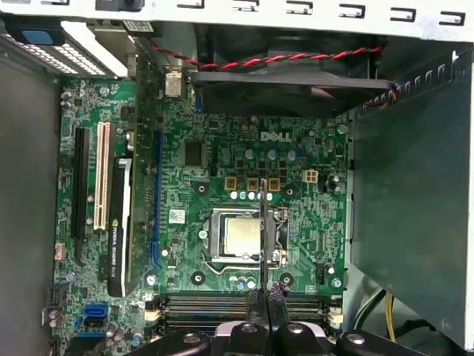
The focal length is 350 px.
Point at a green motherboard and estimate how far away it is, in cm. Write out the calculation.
Pixel: (198, 169)
Edge pixels: (57, 211), (344, 226)
Size in the image = √((344 - 57)² + (226 - 211)²) = 287 px
Actual size ≈ 24.2 cm
Distance = focal length · actual size / size in the image = 350 · 24.2 / 287 = 29.5 cm
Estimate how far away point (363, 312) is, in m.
0.292
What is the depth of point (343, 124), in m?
0.301
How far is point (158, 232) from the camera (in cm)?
29.1
